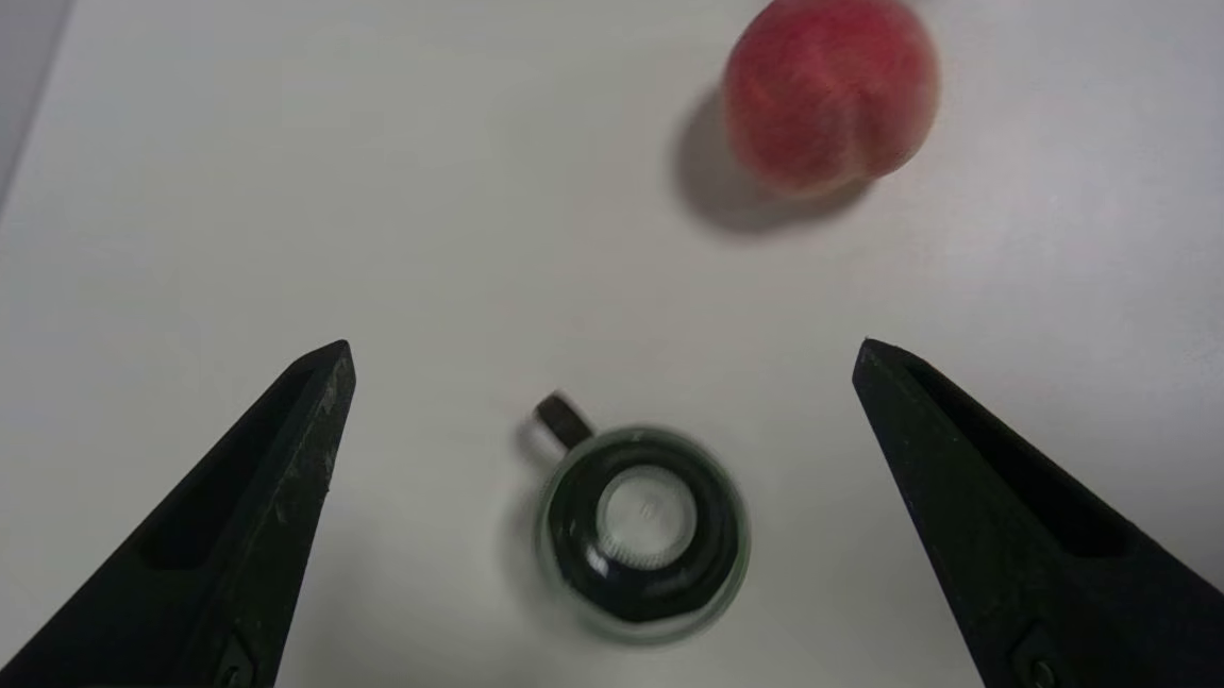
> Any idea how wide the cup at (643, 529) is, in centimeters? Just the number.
7.3
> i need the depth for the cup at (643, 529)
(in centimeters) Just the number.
24.2
